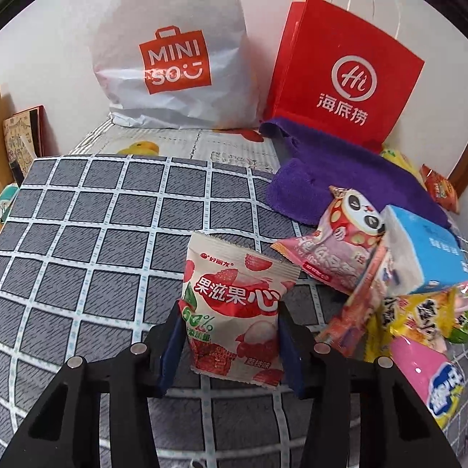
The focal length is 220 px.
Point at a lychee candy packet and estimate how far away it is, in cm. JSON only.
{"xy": [233, 306], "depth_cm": 9.9}
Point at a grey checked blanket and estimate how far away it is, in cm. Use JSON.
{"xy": [97, 230], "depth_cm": 15.7}
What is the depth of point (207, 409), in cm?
9.9
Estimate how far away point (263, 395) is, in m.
0.11
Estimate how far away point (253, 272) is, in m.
0.11
